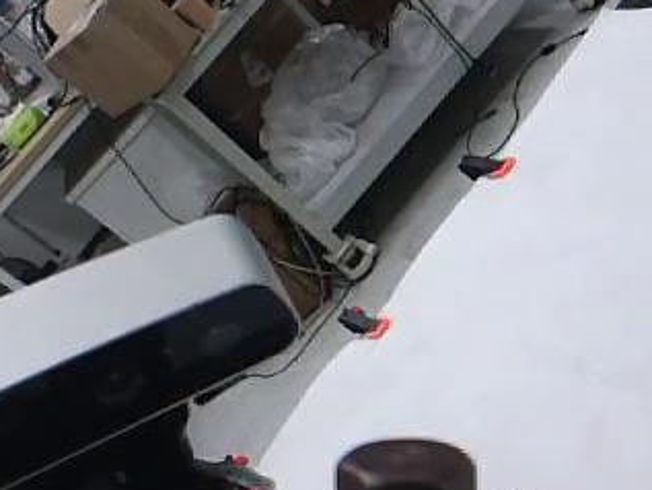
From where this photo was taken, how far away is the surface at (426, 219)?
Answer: around 211.5 cm
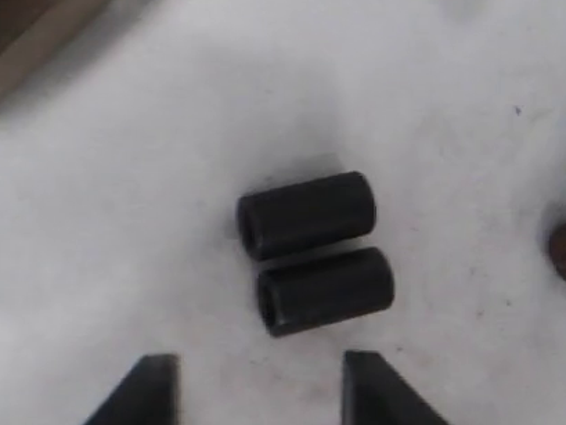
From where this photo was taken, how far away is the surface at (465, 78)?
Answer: around 21.6 cm
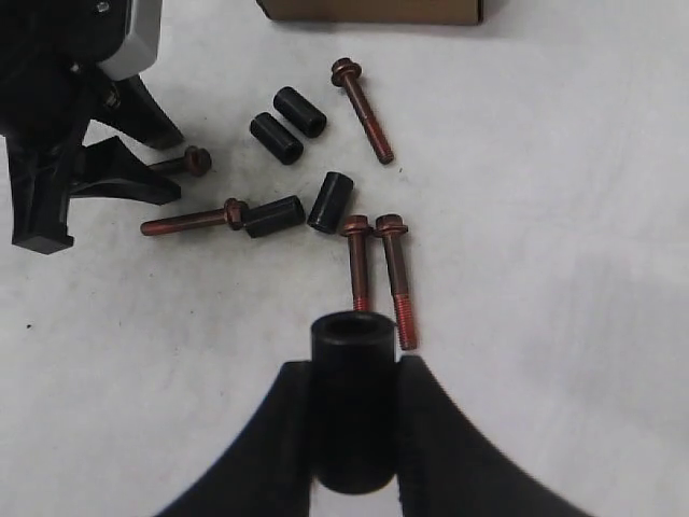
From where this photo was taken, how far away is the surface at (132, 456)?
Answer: around 29.6 cm
